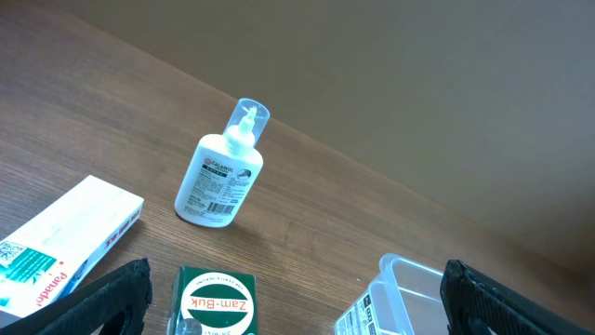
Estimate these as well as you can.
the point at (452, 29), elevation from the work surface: 30.0 centimeters
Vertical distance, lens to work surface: 24.5 centimeters
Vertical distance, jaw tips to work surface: 17.4 centimeters
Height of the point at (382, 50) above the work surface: 21.3 centimeters
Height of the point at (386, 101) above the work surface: 14.1 centimeters
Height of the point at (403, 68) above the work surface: 20.6 centimeters
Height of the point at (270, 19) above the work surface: 16.0 centimeters
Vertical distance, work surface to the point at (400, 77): 19.0 centimeters
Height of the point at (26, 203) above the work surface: 0.0 centimeters
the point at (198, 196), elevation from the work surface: 3.8 centimeters
